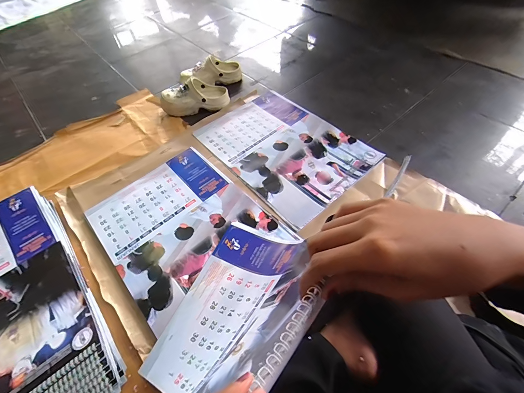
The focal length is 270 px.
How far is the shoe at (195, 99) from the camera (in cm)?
101.2
